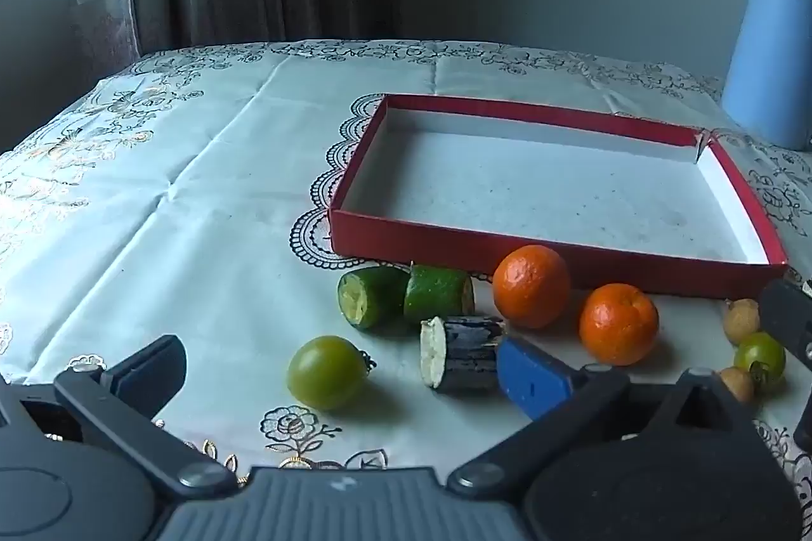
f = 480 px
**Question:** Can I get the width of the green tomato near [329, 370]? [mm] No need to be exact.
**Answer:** 32 mm.

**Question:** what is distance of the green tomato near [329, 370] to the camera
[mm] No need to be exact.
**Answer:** 197 mm.

